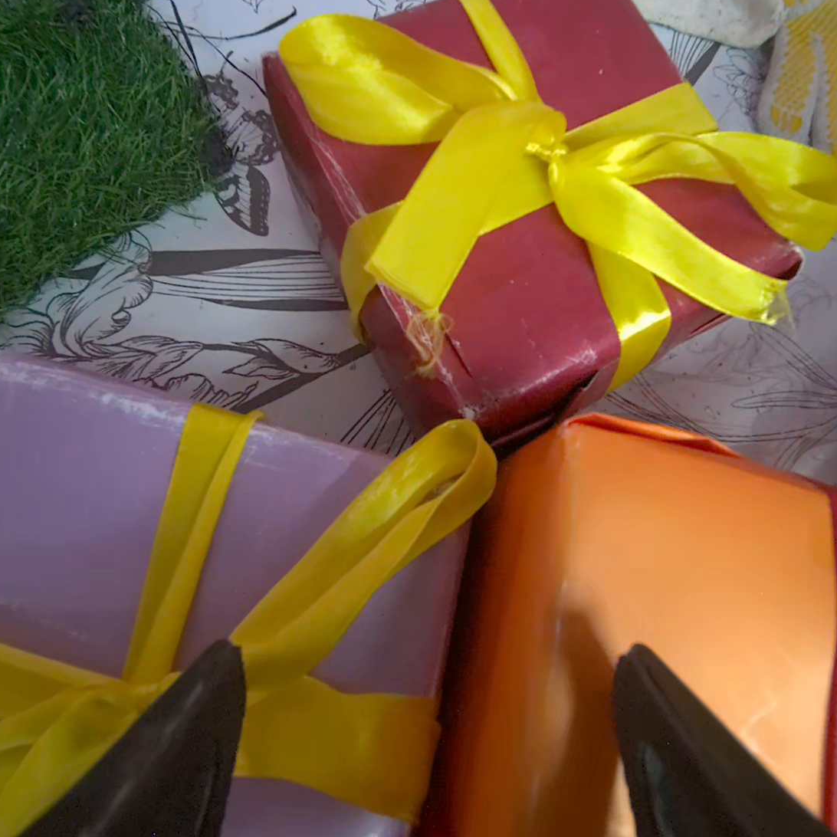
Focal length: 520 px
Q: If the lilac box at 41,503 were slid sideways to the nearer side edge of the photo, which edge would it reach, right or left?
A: Left
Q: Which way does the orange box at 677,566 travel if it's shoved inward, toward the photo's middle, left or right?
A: Left
